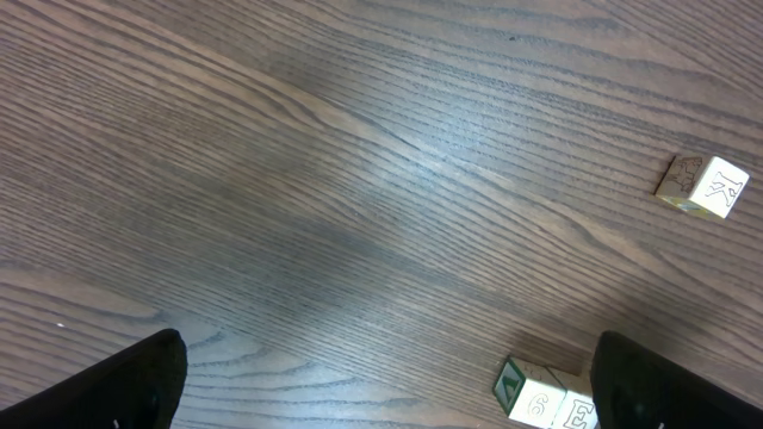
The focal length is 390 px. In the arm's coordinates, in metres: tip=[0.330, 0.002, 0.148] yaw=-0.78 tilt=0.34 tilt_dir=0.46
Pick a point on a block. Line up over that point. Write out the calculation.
Block: pixel (703, 182)
Where the gripper would land: (353, 234)
Gap right in the image ≈ 0.213 m
Gap up in the image ≈ 0.036 m
Image right, in the arm's axes = (cos(yaw), sin(yaw)) = (cos(-0.78), sin(-0.78)) = (0.711, -0.703)
Image up, in the arm's axes = (-sin(yaw), cos(yaw)) = (0.703, 0.711)
Move = gap right × image right + gap up × image up = 0.213 × (0.711, -0.703) + 0.036 × (0.703, 0.711) = (0.177, -0.124) m
Target = tip + move = (0.330, 0.002) + (0.177, -0.124) = (0.507, -0.122) m
Distance to move = √(0.177² + (-0.124)²) = 0.216 m
Lined up before moving (within 0.02 m)? 0.216 ≥ 0.02, so no
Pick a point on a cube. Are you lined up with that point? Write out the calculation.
Cube: pixel (576, 403)
Where the gripper would land: (353, 234)
Gap right in the image ≈ 0.144 m
Gap up in the image ≈ -0.109 m
Image right, in the arm's axes = (cos(yaw), sin(yaw)) = (cos(-0.78), sin(-0.78)) = (0.711, -0.703)
Image up, in the arm's axes = (-sin(yaw), cos(yaw)) = (0.703, 0.711)
Move = gap right × image right + gap up × image up = 0.144 × (0.711, -0.703) + (-0.109) × (0.703, 0.711) = (0.026, -0.179) m
Target = tip + move = (0.330, 0.002) + (0.026, -0.179) = (0.356, -0.177) m
Distance to move = √(0.026² + (-0.179)²) = 0.181 m
Lined up (within 0.02 m)? 0.181 ≥ 0.02, so no
